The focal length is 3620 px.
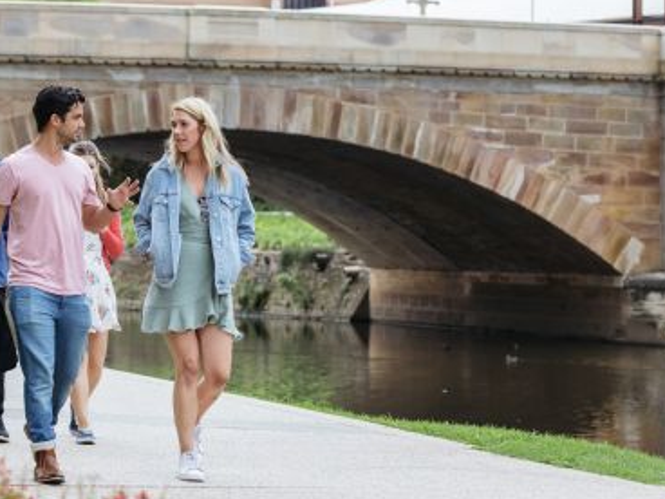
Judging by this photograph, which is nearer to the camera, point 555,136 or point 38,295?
point 38,295

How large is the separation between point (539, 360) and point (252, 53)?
575cm

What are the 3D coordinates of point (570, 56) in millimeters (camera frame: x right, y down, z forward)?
(3447, -2792, 52568)

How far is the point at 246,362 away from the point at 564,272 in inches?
407

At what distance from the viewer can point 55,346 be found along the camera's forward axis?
1562 cm

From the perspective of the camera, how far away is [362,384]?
138ft

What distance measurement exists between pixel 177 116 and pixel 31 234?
2.96 feet

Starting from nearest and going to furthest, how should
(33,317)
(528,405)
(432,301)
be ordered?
(33,317), (528,405), (432,301)

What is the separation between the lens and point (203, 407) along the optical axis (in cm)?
1633

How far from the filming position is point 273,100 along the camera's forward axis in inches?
1958

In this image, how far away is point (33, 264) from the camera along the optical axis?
50.2 feet

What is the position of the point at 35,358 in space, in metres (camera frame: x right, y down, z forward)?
(-1.25, 0.46, 15.24)

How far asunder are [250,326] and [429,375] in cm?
2279

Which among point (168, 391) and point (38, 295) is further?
point (168, 391)

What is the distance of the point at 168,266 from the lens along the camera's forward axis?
52.0 feet

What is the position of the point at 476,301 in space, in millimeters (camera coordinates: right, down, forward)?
(2551, 914, 64277)

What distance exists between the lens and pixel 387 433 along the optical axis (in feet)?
69.6

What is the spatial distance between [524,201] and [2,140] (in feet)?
29.3

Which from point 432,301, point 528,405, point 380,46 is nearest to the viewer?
point 528,405

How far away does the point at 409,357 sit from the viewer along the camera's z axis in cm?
5119

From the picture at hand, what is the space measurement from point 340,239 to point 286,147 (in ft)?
48.9

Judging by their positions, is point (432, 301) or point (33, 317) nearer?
point (33, 317)

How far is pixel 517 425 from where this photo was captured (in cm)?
3305
